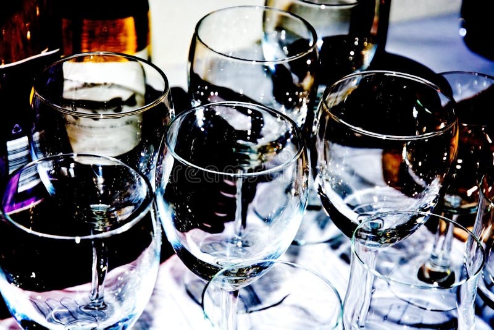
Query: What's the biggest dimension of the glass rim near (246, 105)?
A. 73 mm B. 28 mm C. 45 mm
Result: A.
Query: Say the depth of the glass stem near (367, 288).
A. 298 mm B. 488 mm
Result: B.
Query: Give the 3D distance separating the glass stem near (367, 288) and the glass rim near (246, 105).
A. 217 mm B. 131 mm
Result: B.
